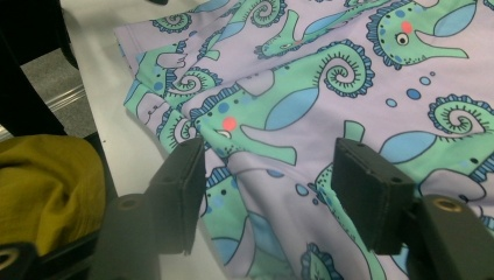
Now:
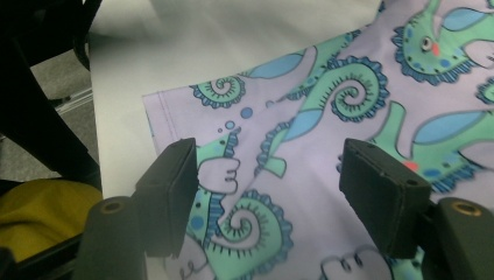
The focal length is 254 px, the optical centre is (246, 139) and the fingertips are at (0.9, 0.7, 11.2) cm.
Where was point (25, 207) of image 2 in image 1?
[10, 149]
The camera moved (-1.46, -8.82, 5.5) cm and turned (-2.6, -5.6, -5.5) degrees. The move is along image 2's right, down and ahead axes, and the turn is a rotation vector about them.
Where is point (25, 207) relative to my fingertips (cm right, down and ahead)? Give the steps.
Match in image 1: (10, 149)
Lens distortion: small
Without the rotation = (10, 149) rotated by (2.6, 5.6, 5.5) degrees = (53, 117)
Disparity in y = 117 - 207 = -90 px
Pixels from centre = 117 - 139 = -22 px
Depth = (focal length × move down - pixels from centre × move ahead) / disparity = (254 × (-8.82) - (-22) × 5.5) / (-90) = (-2240.28 - (-121)) / (-90) = -2119.28 / (-90) = 23.5 cm
Right of the camera ≈ -20.7 cm
Down from the camera ≈ 6.4 cm
Offset = (right, down, depth) - fingertips = (-20.7, 6.4, 23.5) - (0.9, 0.7, 11.2) = (-21.6, 5.7, 12.3) cm
Between the fingers? no
